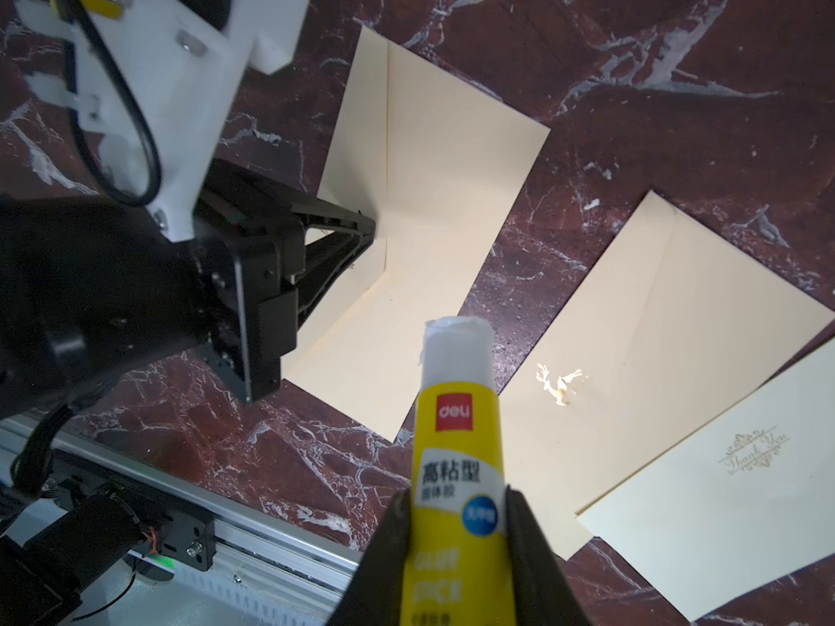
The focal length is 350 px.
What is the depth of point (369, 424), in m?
0.265
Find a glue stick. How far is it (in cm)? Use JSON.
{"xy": [458, 411], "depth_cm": 9.3}
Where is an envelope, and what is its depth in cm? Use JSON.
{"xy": [440, 189], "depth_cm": 20.1}
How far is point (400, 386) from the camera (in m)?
0.248
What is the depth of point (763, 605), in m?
0.235
